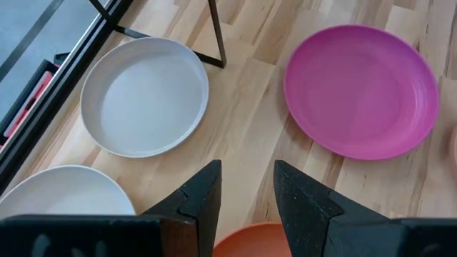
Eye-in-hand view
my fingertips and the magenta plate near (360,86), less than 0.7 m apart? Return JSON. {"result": true}
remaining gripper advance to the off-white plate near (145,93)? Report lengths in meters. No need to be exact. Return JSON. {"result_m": 0.25}
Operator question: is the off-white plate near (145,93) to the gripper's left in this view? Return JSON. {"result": true}
